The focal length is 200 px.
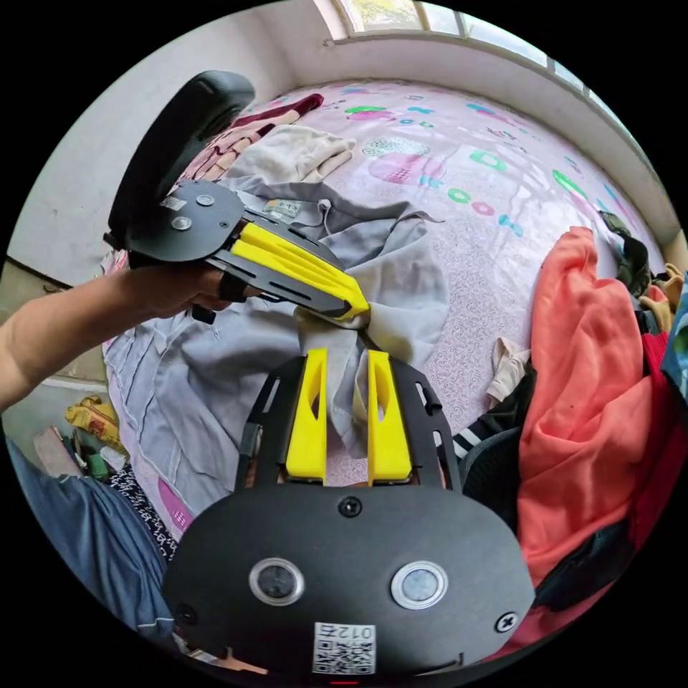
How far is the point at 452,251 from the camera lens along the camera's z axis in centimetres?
24.8

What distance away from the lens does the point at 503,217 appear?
0.24 metres

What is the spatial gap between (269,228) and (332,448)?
235 mm

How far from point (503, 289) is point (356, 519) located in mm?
311

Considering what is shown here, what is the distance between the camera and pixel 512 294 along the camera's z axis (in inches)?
8.54

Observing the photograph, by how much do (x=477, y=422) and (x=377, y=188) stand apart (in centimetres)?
40.3

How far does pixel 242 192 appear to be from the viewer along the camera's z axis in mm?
303

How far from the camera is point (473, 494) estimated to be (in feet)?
0.51

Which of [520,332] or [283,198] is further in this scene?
[283,198]

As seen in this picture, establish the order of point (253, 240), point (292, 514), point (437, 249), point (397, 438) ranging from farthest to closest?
point (437, 249), point (253, 240), point (397, 438), point (292, 514)

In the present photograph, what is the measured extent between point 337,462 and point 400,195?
42.9 cm

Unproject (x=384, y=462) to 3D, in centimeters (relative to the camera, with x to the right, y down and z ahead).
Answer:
(1.3, 3.8, 6.1)

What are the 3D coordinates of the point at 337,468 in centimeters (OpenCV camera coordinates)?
(-1.0, 14.8, 22.6)

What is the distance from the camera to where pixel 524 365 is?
0.19 m

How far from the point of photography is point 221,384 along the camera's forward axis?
0.26 m

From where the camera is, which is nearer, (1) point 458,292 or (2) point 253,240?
(2) point 253,240

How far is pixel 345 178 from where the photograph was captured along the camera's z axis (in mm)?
316

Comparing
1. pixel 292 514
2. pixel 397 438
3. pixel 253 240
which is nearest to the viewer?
pixel 292 514

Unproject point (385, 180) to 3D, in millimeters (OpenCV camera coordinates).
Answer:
(77, -320, 297)

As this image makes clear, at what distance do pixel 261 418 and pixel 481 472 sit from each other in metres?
0.23

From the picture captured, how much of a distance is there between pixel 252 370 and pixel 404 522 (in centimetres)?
25.5

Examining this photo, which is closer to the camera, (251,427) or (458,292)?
(251,427)

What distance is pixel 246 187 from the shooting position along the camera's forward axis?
1.004 ft
